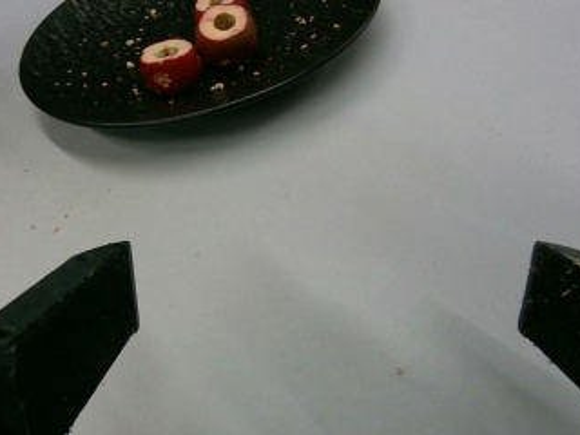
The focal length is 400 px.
Q1. I want to know how far the surface at (522, 374) is from the camera. Give it in metres.
A1. 0.109 m

Q2. Ranking the surface at (125, 189) and the surface at (71, 363) by distance from the camera, which comes out farther?
A2. The surface at (125, 189)

Q3. In this image, is the surface at (205, 35) over 0.08 m away from the camera? Yes or no?
A3. Yes

Q4. Is it the surface at (551, 401) or the surface at (542, 216) that's farther from the camera?
A4. The surface at (542, 216)

